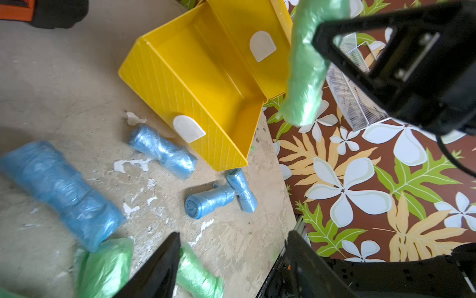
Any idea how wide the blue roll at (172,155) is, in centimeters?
about 3.2 cm
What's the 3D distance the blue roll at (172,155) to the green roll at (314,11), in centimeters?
about 23.4 cm
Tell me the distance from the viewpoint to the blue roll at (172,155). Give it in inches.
about 10.2 in
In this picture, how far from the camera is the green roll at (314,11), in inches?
about 5.2 in
